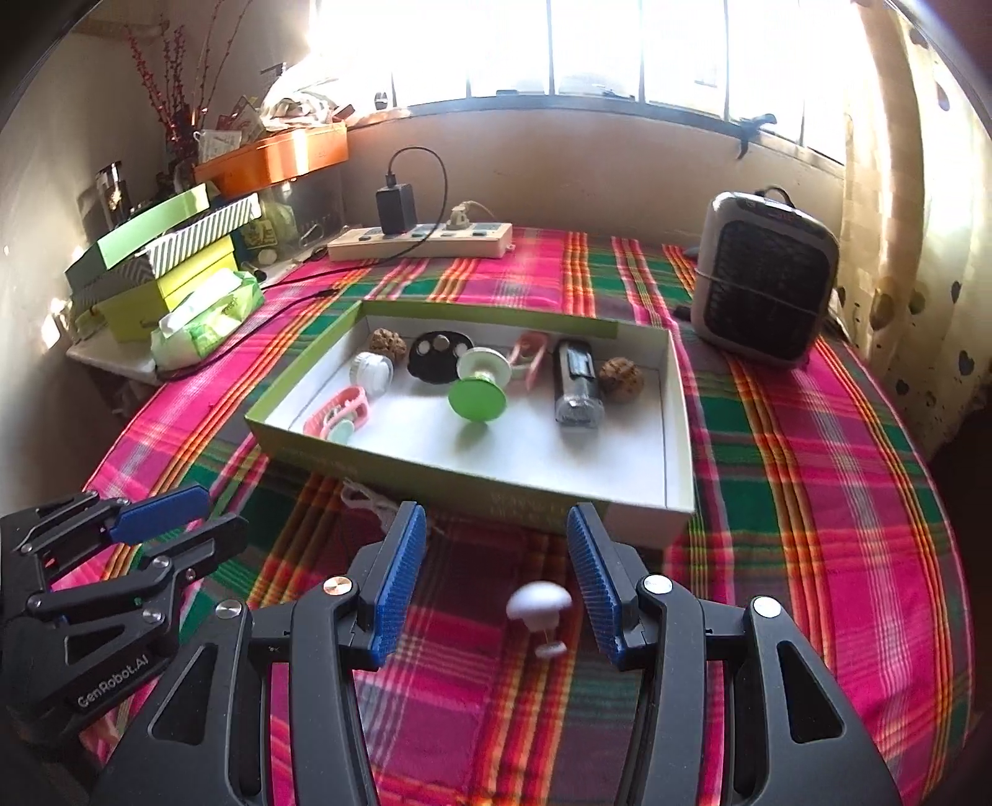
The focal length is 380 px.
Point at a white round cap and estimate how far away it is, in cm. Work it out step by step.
Location: (372, 369)
Endpoints: (358, 386), (386, 356)
Apparent span = sqrt((386 - 358)^2 + (386 - 356)^2) = 41 px
Real span ≈ 2.7 cm
Distance from the camera = focal length * real span / apparent span = 380 * 2.7 / 41 = 25.0 cm
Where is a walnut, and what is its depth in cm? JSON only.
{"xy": [388, 341], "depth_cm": 25.8}
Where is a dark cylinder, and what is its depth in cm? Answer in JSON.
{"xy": [577, 385], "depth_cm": 22.3}
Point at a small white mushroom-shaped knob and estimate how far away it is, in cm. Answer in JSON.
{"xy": [538, 605], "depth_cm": 13.2}
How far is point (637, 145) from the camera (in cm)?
44.8
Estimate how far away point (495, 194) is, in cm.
56.4
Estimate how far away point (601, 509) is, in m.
0.153
